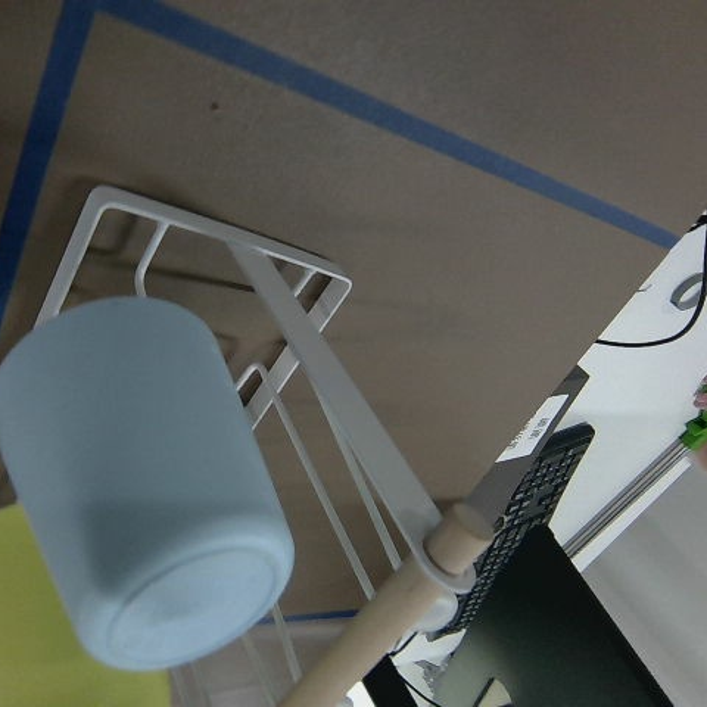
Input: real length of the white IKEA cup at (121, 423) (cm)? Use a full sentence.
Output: End to end, the white IKEA cup at (121, 423) spans about 10.2 centimetres.
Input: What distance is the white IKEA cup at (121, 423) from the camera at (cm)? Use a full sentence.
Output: The image puts the white IKEA cup at (121, 423) at a depth of 17.1 centimetres.
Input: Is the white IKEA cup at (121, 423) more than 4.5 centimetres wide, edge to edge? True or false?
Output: true
